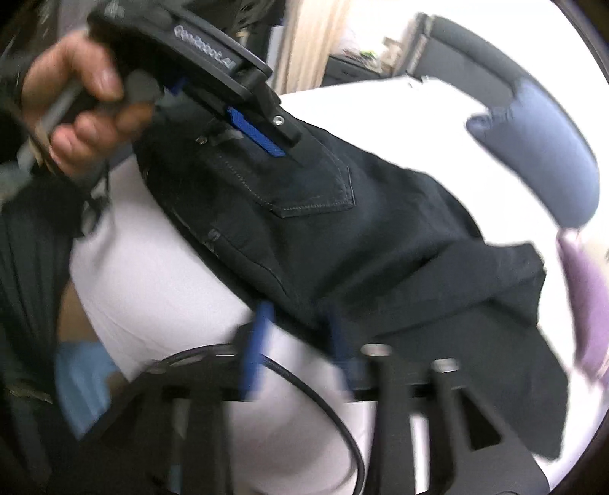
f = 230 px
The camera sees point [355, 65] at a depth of 52.4 inches.
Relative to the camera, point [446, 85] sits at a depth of 42.1 inches.
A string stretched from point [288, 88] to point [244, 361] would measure 72.3 inches.
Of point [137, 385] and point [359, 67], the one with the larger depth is point [359, 67].
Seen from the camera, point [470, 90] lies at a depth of 41.3 inches.
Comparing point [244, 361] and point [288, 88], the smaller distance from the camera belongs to point [244, 361].
